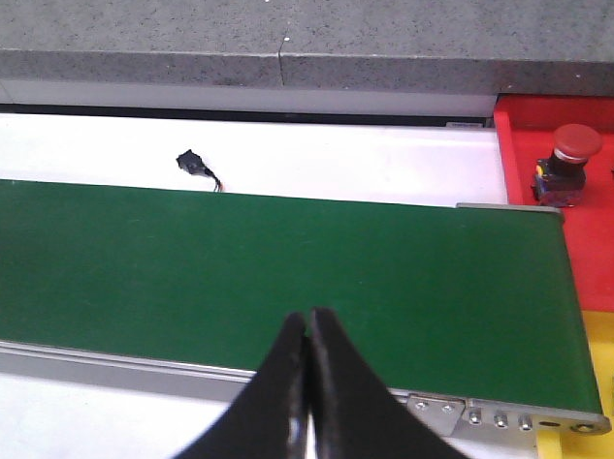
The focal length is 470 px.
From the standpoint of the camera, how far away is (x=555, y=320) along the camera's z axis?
0.30 meters

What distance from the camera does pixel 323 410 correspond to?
0.260 feet

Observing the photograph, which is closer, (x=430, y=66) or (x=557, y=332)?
(x=557, y=332)

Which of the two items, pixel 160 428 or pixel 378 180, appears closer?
pixel 160 428

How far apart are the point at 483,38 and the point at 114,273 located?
0.40 meters

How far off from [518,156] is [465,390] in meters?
0.29

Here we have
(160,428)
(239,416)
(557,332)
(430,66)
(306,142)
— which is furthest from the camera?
(306,142)

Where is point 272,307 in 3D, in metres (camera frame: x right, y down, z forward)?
(-0.024, 0.054, 0.331)

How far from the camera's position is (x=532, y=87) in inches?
17.87

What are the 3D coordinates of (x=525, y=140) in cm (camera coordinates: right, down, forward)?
(22.7, -9.3, 49.4)

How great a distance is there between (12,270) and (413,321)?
30.3 centimetres

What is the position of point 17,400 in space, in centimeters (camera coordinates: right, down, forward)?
(-22.2, 13.2, 37.4)

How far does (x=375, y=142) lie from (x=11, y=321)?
14.60 inches

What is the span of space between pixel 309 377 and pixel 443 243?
27.6 centimetres

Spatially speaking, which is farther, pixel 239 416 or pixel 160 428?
pixel 160 428

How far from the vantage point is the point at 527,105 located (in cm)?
47.5

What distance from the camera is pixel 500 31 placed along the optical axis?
0.46m

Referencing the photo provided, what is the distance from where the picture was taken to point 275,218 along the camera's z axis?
37.6cm

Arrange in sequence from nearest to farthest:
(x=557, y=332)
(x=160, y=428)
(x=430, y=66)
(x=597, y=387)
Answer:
(x=597, y=387), (x=557, y=332), (x=160, y=428), (x=430, y=66)

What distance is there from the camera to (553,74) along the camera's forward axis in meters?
0.44

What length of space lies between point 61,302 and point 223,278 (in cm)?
11.8

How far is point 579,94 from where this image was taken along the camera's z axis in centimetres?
45.2

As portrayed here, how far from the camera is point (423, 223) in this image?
0.36 m
